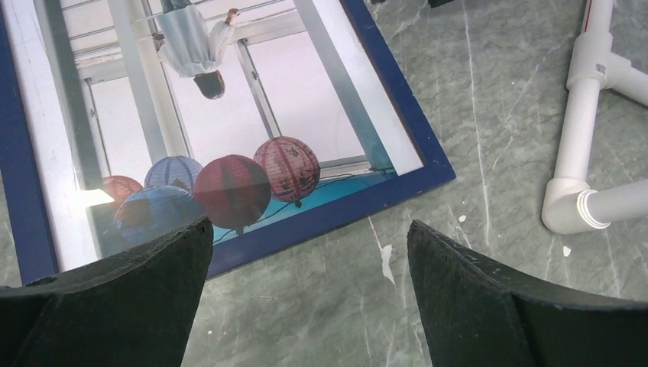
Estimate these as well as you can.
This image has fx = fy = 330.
Along the gripper's pointing direction, the white pipe at (617,204) lies ahead of the fingertips by 6.5 cm.
The white pipe at (617,204) lies to the gripper's right.
